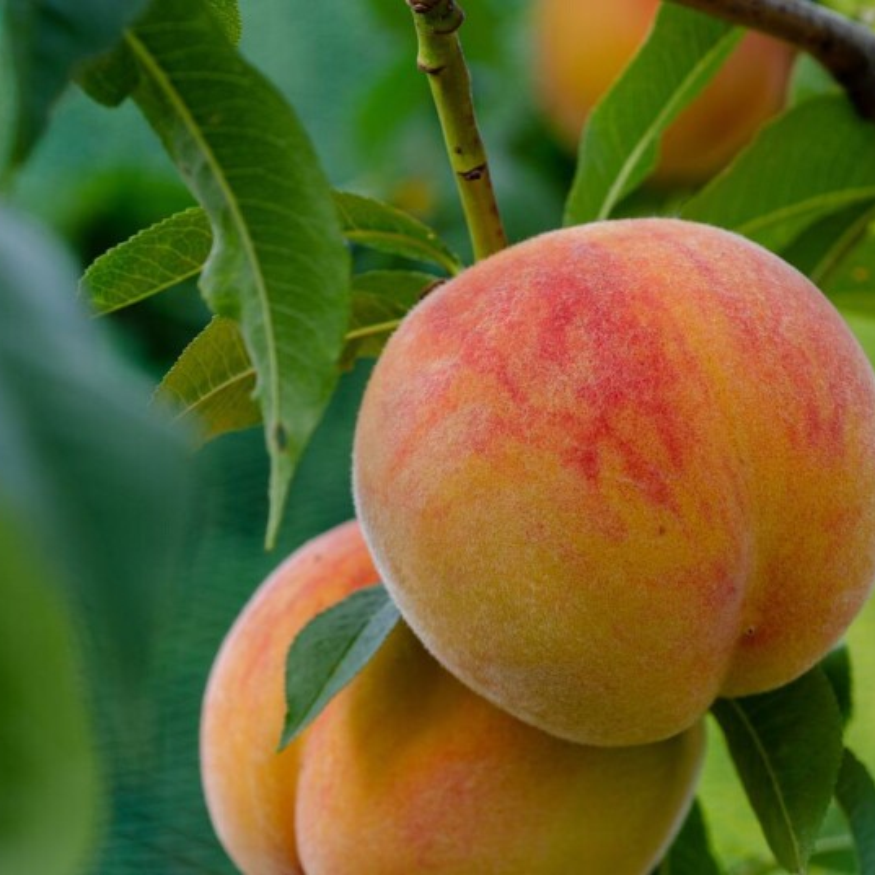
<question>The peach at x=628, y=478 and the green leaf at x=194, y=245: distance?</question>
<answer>It's about 0.088 m.</answer>
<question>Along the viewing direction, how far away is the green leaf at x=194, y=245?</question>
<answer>Depth: 0.391 m.</answer>
